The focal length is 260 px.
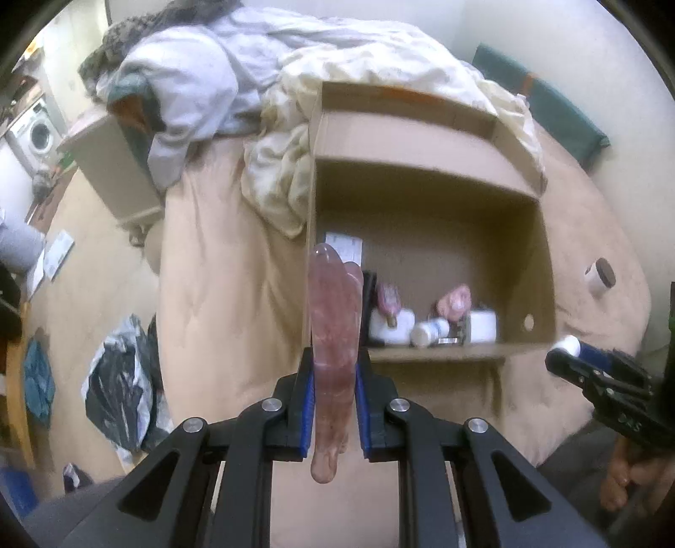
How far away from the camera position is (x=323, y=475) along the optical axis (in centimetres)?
11.2

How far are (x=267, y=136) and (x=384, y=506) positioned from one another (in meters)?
0.534

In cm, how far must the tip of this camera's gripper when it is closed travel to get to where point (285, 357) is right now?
15.7

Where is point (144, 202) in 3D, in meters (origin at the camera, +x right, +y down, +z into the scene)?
(-0.653, -0.291, 0.677)

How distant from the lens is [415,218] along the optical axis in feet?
1.080

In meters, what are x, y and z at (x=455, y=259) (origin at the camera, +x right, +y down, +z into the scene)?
(0.162, -0.038, 0.323)

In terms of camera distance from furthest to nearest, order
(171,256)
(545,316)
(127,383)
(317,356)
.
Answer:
(127,383) > (171,256) > (545,316) > (317,356)

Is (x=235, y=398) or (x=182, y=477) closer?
(x=182, y=477)

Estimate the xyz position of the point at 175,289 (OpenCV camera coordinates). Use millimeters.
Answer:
(-213, 4, 299)

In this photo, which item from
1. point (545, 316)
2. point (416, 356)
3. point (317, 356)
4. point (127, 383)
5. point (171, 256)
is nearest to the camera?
point (317, 356)

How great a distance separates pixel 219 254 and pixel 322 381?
0.902 feet

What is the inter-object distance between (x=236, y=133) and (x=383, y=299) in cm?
44.5

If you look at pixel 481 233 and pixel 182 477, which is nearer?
pixel 182 477

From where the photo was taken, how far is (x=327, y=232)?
31.8 cm

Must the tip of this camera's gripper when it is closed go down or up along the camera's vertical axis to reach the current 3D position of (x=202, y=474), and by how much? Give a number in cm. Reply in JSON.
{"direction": "down", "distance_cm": 1.7}

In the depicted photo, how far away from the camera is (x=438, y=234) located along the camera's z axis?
1.077 ft

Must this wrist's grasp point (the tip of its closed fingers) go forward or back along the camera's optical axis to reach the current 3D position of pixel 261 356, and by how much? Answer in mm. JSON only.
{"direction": "forward", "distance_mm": 140}

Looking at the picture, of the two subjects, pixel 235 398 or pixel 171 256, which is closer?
pixel 235 398

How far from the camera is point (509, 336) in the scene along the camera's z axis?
297 mm

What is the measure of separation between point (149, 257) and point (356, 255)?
796 millimetres

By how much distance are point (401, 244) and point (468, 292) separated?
0.351 feet

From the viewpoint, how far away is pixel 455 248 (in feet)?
1.070

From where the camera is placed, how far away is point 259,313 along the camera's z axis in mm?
291

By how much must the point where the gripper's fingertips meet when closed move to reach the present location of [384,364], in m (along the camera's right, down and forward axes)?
(0.056, 0.052, 0.148)

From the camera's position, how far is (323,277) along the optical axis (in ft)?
0.315

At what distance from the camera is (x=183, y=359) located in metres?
0.262

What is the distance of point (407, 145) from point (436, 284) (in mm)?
175
